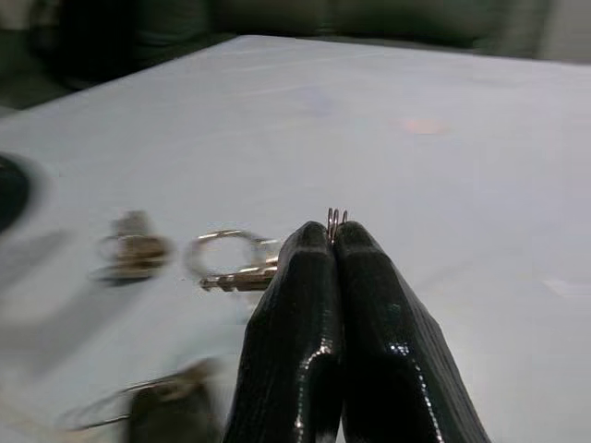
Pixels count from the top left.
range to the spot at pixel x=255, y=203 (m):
0.25
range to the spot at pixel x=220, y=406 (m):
0.14
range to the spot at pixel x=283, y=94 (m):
0.45
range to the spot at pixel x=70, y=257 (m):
0.21
